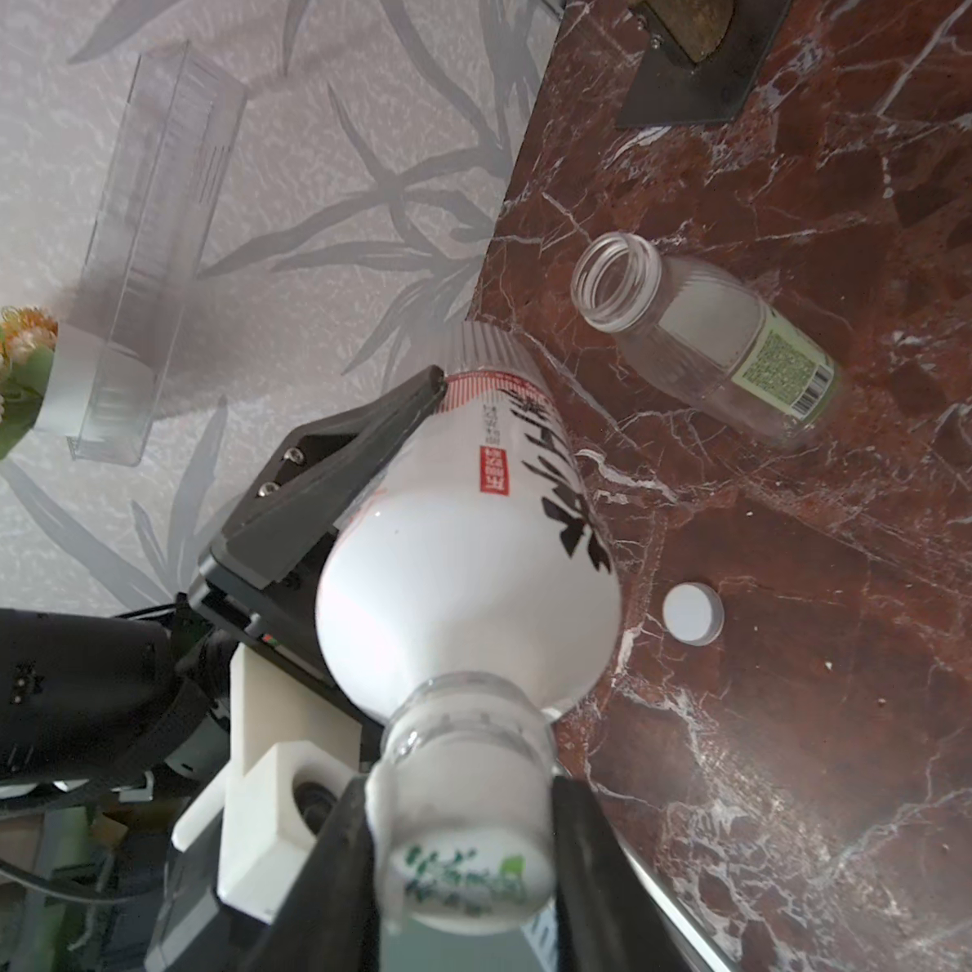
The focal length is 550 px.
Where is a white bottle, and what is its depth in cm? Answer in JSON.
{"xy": [466, 592], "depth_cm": 11.4}
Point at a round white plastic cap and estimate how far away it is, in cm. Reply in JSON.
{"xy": [695, 613], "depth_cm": 38.6}
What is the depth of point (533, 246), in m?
0.623
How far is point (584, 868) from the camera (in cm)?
7.1
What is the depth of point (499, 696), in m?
0.094
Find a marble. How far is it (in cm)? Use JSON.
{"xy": [946, 769], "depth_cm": 27.4}
